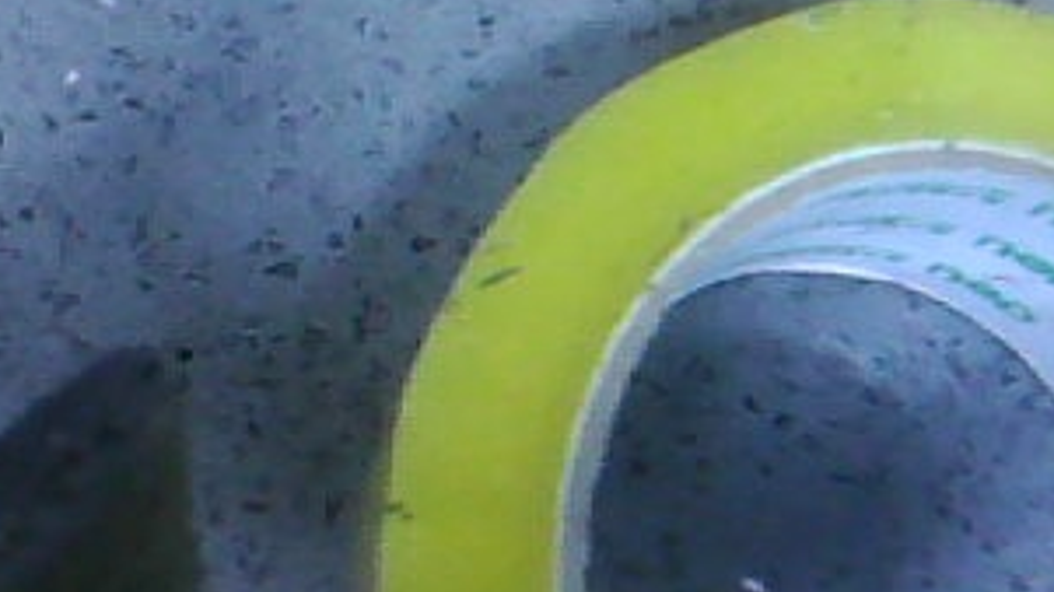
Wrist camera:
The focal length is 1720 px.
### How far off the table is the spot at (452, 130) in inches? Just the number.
0.0

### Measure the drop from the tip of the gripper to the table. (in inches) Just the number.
3.0

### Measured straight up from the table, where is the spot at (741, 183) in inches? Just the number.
1.7

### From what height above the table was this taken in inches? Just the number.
7.6

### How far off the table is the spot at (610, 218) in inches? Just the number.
1.7

